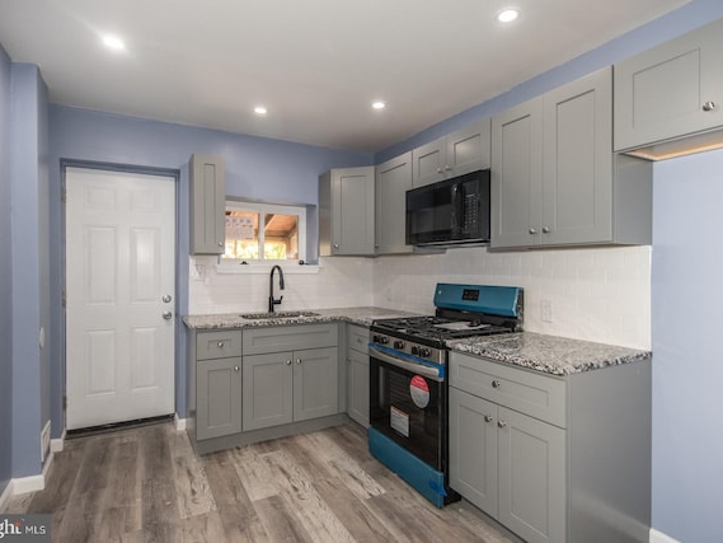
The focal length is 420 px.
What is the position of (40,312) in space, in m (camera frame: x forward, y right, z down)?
(2.61, -1.96, 0.25)

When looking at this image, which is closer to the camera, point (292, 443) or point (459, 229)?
point (459, 229)

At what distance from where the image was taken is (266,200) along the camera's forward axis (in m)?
3.88

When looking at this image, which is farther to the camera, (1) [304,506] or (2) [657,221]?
(1) [304,506]

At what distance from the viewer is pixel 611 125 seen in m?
1.89

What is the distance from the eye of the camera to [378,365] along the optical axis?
294cm

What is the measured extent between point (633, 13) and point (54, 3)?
2.67 m

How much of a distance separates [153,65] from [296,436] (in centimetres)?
275

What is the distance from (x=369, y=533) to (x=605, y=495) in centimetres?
112

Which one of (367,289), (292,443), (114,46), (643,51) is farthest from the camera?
(367,289)

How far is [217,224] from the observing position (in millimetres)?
3354

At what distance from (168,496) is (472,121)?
3162mm

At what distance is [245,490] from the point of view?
8.34 ft

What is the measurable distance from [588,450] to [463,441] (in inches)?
25.4

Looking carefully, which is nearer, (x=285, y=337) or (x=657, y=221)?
(x=657, y=221)

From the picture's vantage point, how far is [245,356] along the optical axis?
3.14 metres

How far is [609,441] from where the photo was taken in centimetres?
183

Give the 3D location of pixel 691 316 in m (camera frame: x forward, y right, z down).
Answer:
(1.87, 1.49, 0.20)

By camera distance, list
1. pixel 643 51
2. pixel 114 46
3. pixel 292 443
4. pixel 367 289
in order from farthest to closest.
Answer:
1. pixel 367 289
2. pixel 292 443
3. pixel 114 46
4. pixel 643 51

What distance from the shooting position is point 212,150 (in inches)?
143

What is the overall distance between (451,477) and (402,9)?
239 cm

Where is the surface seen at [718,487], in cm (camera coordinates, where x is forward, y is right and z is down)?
(178, 154, 93)

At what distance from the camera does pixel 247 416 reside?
3149 millimetres
